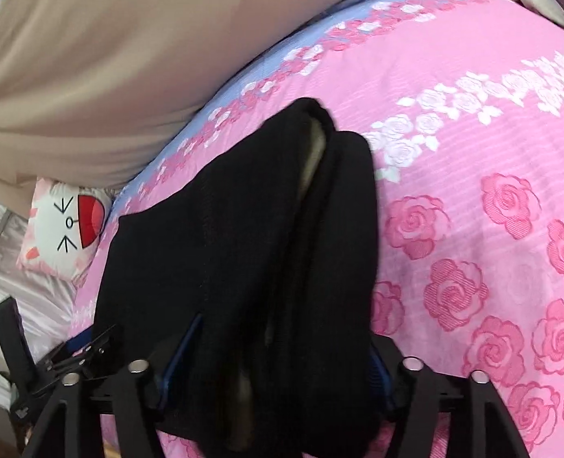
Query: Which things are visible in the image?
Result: The image shows a bundled black cloth item, floral bedding, a small patterned pillow, a large beige surface and parts of a black gripper.
Query: What depth would a depth sensor at the camera report for the pants at (274, 263) in centimeters?
Result: 10.2
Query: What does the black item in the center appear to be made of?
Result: Soft fabric
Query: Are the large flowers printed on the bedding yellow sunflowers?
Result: No, they are pink roses.
